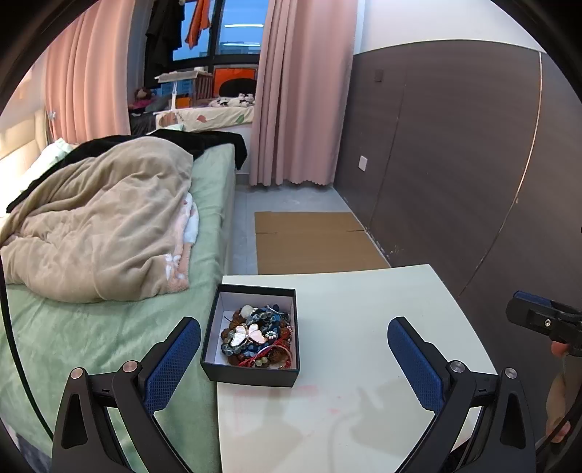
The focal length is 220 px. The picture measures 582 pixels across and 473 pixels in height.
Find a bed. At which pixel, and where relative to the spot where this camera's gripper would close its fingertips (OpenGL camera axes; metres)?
[109,328], offset (-0.289, -0.084, -0.120)

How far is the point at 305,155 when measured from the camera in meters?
1.599

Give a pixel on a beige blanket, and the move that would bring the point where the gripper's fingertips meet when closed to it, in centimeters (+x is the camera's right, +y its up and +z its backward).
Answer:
(102,226), offset (-39.8, 9.1, -20.9)

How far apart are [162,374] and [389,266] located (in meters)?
1.188

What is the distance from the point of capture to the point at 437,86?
602 millimetres

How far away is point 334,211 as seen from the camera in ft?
5.014

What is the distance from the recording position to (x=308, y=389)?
239 mm

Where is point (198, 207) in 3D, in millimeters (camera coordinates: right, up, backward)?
(-257, 122, -564)

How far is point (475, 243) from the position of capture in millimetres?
587

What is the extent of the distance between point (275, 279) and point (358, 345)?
0.175 metres

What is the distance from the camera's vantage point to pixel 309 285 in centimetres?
37.9

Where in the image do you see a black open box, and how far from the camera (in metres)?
(251,375), 0.210 metres

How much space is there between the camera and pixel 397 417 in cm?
20.5

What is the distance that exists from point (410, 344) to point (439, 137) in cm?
96.8

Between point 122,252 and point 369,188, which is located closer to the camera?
point 122,252

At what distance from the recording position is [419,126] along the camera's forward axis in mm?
781

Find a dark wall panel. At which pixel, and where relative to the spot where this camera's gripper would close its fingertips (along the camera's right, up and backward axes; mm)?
(455, 146), offset (621, 443, -486)

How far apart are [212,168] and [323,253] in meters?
0.682

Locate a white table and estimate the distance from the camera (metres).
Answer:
[364, 346], 0.294 metres

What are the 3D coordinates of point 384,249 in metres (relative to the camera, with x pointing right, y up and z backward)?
(0.513, 0.019, -1.186)

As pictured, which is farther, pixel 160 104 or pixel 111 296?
pixel 160 104
